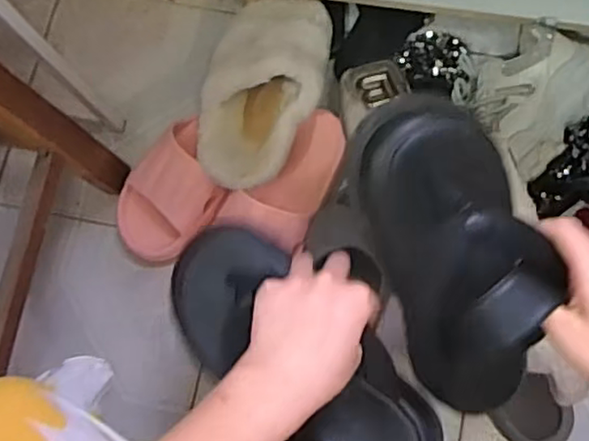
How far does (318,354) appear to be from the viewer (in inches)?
15.49

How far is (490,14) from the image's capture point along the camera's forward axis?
2.634 feet

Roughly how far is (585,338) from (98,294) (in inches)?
22.44

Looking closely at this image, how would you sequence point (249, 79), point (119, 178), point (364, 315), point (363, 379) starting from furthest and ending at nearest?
1. point (119, 178)
2. point (249, 79)
3. point (363, 379)
4. point (364, 315)

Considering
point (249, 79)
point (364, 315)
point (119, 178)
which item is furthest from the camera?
point (119, 178)

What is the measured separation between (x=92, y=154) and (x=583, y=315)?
0.517 meters

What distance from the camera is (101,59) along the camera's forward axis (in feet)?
2.798

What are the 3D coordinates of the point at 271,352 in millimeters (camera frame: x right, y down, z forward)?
(-13, 78, 389)

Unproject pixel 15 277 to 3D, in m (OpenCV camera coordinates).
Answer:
(-0.259, 0.053, 0.634)

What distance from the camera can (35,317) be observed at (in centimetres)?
78.2

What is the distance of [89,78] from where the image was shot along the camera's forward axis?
84.3cm

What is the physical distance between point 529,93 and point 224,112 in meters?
0.333

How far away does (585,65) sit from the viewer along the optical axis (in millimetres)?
674

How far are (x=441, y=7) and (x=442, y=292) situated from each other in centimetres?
50.8

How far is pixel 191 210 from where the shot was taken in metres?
0.759

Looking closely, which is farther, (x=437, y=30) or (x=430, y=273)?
(x=437, y=30)

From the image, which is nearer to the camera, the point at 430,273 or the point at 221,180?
the point at 430,273

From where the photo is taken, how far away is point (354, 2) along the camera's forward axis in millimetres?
812

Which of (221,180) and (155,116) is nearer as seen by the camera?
(221,180)

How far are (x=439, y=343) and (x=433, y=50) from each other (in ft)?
1.494

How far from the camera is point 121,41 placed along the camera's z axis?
864mm

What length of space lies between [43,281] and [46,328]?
56mm

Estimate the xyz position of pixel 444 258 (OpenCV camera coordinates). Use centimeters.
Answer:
(9.8, 2.5, 41.5)
